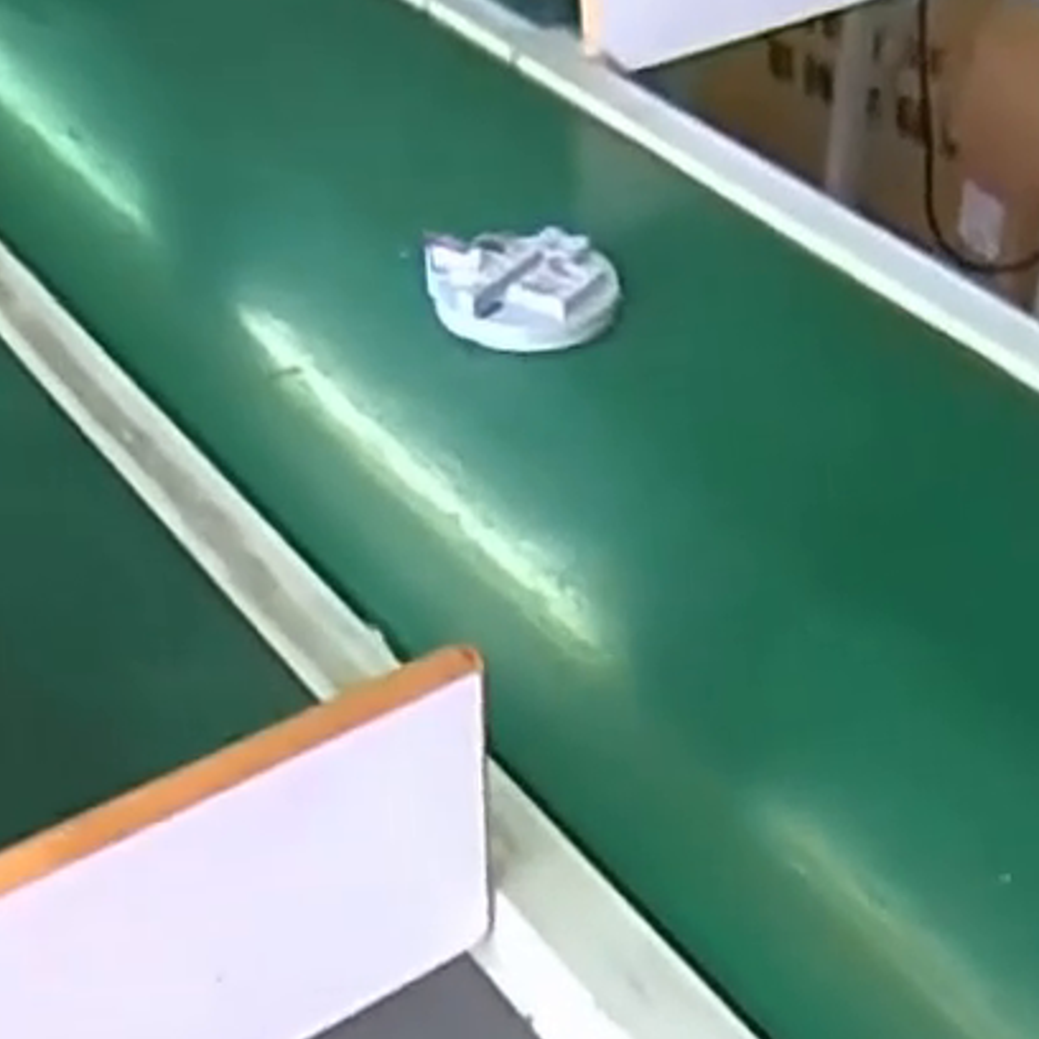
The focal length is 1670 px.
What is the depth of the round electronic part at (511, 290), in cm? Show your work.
Endpoints: (430, 302), (622, 285)
Physical size ~ 11.1 cm
Size in the image = sqrt((622 - 430)**2 + (302 - 285)**2) = 193 px
Distance = focal length * physical size / size in the image = 1670 * 11.1 / 193 = 96.0 cm
